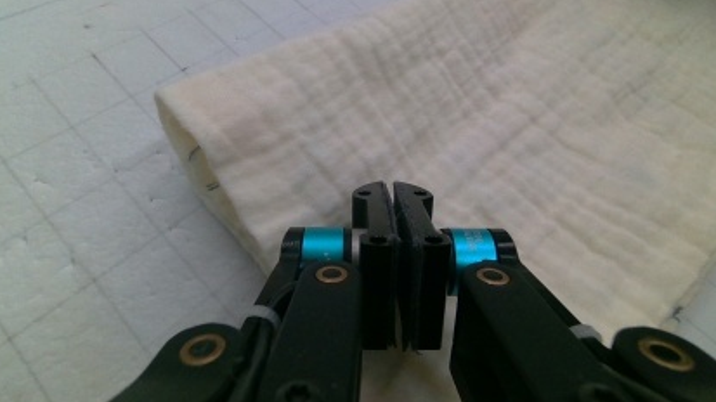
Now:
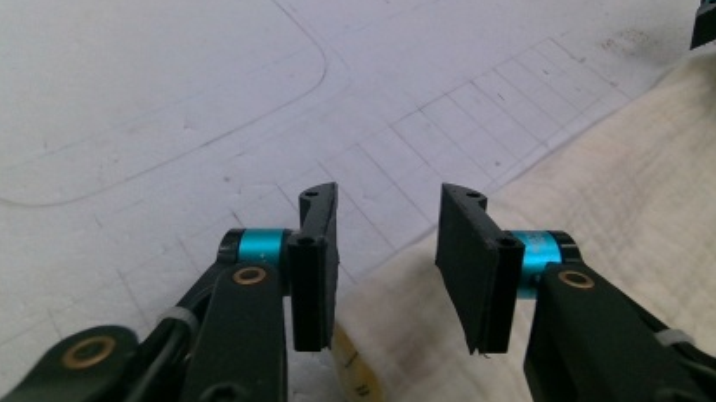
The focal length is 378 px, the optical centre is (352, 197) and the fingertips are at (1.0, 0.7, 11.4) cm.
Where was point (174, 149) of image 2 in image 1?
[27, 1]
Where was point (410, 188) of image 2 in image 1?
[287, 29]
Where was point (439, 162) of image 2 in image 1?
[319, 8]
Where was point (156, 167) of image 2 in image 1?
[7, 16]
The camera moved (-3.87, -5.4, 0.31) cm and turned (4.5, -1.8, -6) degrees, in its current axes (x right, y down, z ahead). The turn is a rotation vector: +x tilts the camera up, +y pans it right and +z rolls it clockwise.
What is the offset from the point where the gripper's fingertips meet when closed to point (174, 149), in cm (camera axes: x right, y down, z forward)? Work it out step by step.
Same point in image 1: (27, 1)
Lens distortion: small
With the camera's turn undone = (27, 1) rotated by (-4.5, 1.8, 6) degrees = (78, 12)
Shift in y = 12 − 149 = -137 px
Pixels from centre = 12 − 197 = -185 px
Depth = (focal length × move down − pixels from centre × move ahead) / shift = (378 × (-5.4) − (-185) × 0.31) / (-137) = (-2041.2 − (-57.35)) / (-137) = -1983.85 / (-137) = 14.5 cm
Right of the camera = (x − centre x) × depth / focal length = (174 − 352) × 14.5 / 378 = -6.8 cm
Down from the camera = (y − centre y) × depth / focal length = (149 − 197) × 14.5 / 378 = -1.8 cm
Offset = (right, down, depth) − fingertips = (-6.8, -1.8, 14.5) − (1.0, 0.7, 11.4) = (-7.8, -2.5, 3.1) cm
Between the fingers? no
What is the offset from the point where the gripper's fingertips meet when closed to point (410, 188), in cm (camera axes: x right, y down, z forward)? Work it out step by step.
Same point in image 1: (287, 29)
Lens distortion: small
With the camera's turn undone = (287, 29) rotated by (-4.5, 1.8, 6) degrees = (317, 59)
Shift in y = 59 − 188 = -129 px
Pixels from centre = 59 − 197 = -138 px
Depth = (focal length × move down − pixels from centre × move ahead) / shift = (378 × (-5.4) − (-138) × 0.31) / (-129) = (-2041.2 − (-42.78)) / (-129) = -1998.42 / (-129) = 15.5 cm
Right of the camera = (x − centre x) × depth / focal length = (410 − 352) × 15.5 / 378 = 2.4 cm
Down from the camera = (y − centre y) × depth / focal length = (188 − 197) × 15.5 / 378 = -0.4 cm
Offset = (right, down, depth) − fingertips = (2.4, -0.4, 15.5) − (1.0, 0.7, 11.4) = (1.4, -1.1, 4.1) cm
Between the fingers? no
